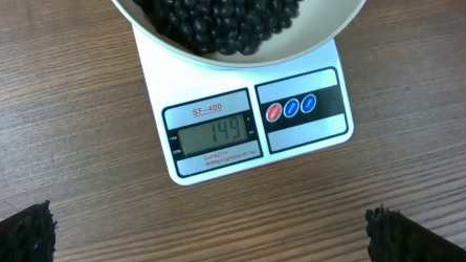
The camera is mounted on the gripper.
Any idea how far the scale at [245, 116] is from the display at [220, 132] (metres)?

0.023 m.

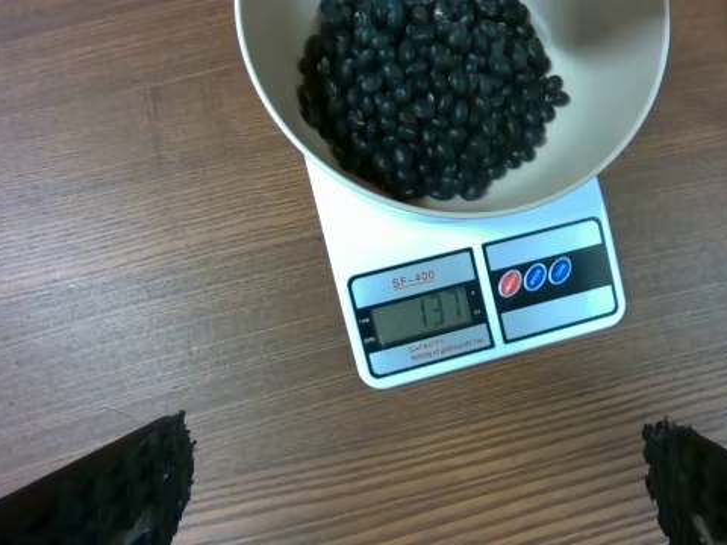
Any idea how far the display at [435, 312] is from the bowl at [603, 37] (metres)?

0.156 m.

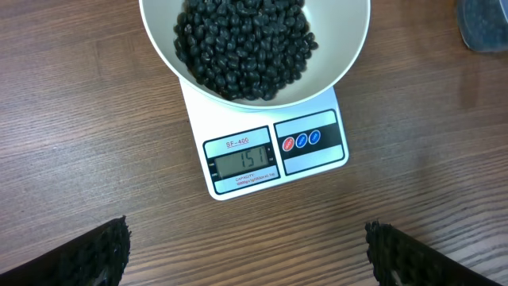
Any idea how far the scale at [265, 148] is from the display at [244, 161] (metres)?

0.026 m.

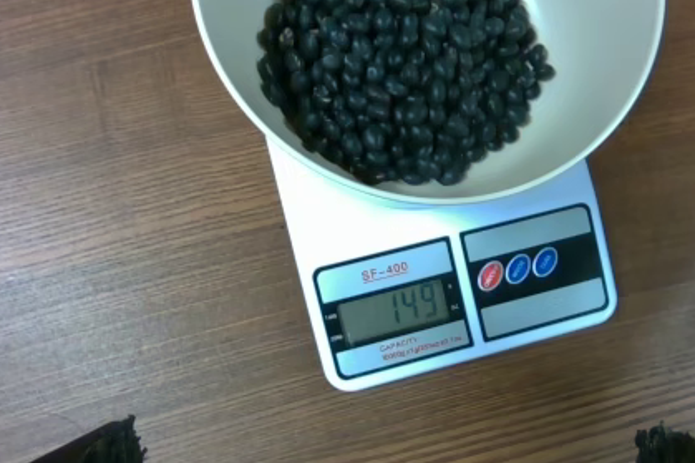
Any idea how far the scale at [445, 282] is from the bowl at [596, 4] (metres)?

0.139 m.

